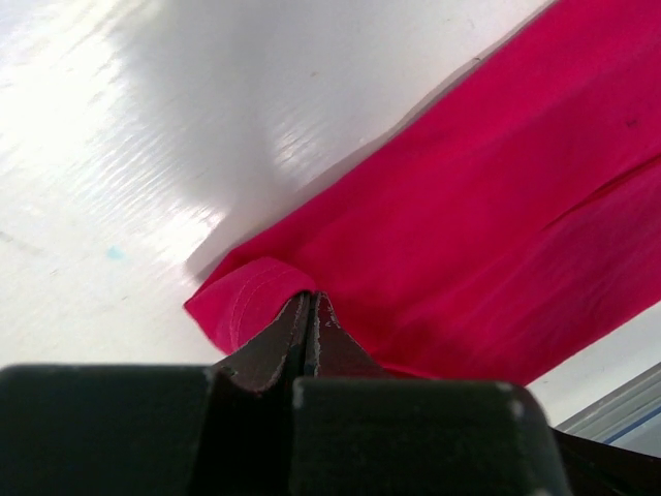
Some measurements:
Measured from the camera, the point at (53,62) is 4.8 inches away.
Between the point at (534,382) and the point at (570,47), the more distant from the lens is the point at (534,382).
The camera sees the point at (363,175) at a depth of 6.6 inches.
Checking the point at (168,319) against the point at (126,219), the one with less depth is the point at (126,219).
The real-world distance between the point at (214,149) and the point at (570,47) is approximately 5.6 inches.
